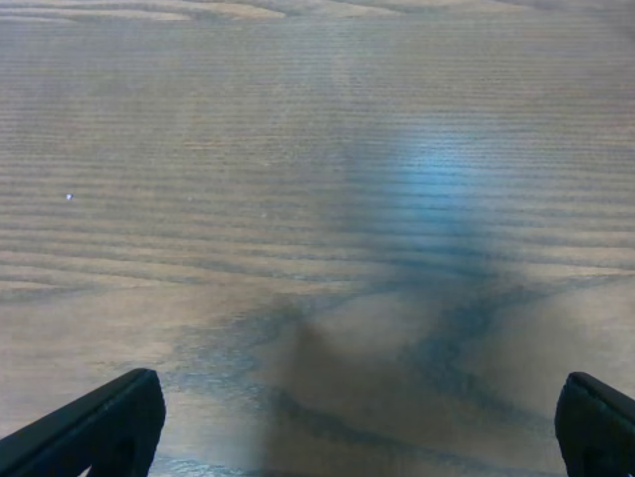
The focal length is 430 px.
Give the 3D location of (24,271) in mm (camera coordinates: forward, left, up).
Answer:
(221, 141, -16)

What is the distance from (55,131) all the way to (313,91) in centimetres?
14.8

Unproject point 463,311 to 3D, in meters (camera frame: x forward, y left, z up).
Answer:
(0.187, -0.065, -0.032)

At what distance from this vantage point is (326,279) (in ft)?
0.66

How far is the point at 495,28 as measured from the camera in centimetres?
25.8

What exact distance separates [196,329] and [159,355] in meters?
0.02

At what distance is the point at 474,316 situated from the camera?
0.19 metres

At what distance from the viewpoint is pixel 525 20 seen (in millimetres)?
258

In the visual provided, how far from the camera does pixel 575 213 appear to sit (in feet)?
0.66

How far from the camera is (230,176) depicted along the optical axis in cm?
23.1

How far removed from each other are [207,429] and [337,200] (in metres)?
0.12

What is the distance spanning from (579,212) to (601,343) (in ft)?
0.21

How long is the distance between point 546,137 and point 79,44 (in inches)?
11.39

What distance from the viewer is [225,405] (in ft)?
0.60

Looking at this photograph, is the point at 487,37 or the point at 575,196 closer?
the point at 575,196

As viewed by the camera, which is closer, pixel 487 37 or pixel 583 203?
pixel 583 203

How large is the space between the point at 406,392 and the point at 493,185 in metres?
0.11

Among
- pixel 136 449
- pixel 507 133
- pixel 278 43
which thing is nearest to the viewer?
pixel 136 449

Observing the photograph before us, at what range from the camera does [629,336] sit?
0.570 ft

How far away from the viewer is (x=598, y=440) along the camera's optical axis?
7.5 centimetres

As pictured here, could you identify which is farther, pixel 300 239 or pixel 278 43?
pixel 278 43

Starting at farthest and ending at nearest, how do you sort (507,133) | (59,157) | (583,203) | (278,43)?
(278,43) > (59,157) > (507,133) > (583,203)

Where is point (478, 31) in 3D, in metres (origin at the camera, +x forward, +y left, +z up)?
(0.258, -0.100, 0.128)
